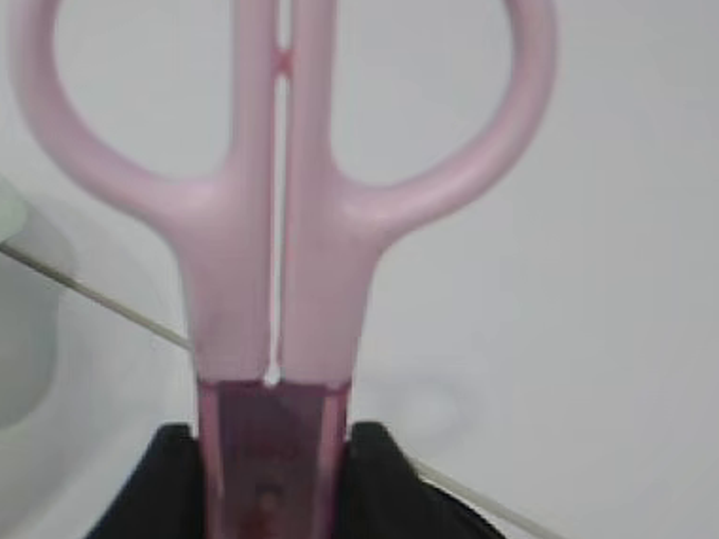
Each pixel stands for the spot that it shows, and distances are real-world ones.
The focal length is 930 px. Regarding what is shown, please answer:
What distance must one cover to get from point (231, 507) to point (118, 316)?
25.1cm

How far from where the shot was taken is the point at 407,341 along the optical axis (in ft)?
1.158

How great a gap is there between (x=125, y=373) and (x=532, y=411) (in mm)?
145

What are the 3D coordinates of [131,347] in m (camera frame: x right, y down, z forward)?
(-0.085, 0.029, 0.342)

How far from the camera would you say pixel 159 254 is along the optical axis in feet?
1.249

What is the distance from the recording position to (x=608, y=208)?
42.1 centimetres

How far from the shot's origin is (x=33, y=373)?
1.079 ft

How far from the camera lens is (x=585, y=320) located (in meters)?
0.368

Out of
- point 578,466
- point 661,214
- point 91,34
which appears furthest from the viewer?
point 91,34

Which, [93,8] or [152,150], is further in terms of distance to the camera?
[93,8]

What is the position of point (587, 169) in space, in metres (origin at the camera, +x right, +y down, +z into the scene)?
(0.105, -0.047, 0.443)

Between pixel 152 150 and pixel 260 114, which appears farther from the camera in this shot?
pixel 152 150

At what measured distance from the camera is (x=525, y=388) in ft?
1.114

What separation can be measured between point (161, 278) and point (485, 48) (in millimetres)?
247

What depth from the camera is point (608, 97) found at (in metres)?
0.491

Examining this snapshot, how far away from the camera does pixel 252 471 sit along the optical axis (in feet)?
0.369

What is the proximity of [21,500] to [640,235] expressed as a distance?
27.0 cm

